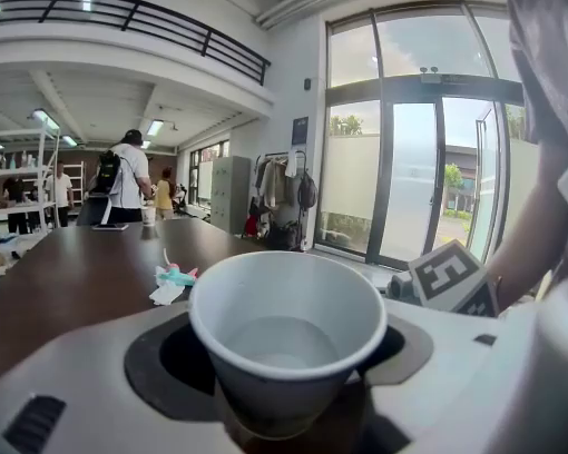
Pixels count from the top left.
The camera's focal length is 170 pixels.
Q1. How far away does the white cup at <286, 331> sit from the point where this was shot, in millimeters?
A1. 110 millimeters

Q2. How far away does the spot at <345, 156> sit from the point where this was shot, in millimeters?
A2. 2243 millimeters

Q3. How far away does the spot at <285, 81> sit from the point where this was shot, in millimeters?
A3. 2226 millimeters

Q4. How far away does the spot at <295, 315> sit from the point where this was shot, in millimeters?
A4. 109 millimeters

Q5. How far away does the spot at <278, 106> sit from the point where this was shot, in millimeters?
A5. 2388 millimeters

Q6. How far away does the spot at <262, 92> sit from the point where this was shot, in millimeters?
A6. 2251 millimeters

